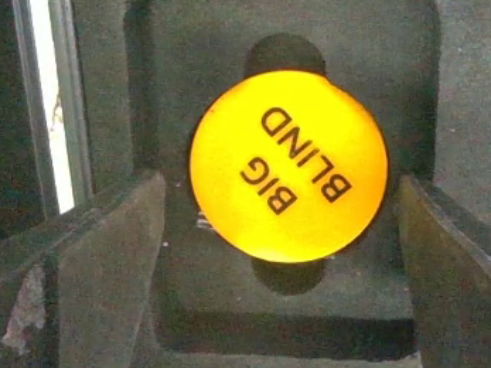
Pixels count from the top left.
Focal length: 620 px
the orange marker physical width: 0.049 m
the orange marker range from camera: 0.152 m
